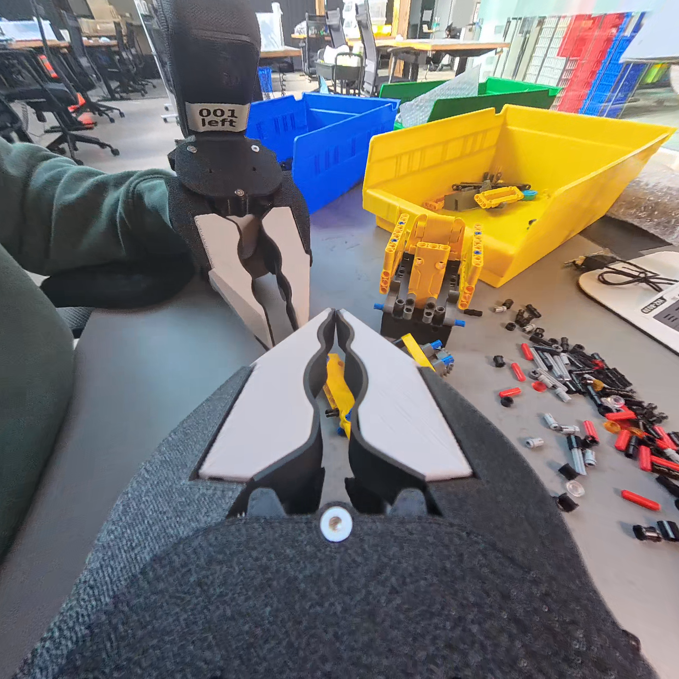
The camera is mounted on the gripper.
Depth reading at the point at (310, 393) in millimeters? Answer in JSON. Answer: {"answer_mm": 91}
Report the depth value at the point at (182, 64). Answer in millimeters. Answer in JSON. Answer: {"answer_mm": 143}
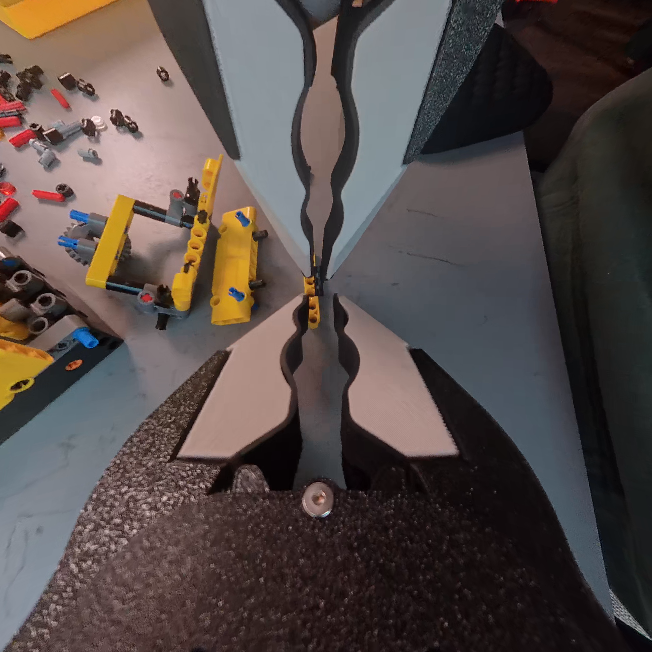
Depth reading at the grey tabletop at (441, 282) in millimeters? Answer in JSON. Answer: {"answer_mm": 185}
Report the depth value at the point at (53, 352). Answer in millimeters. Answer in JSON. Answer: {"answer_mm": 117}
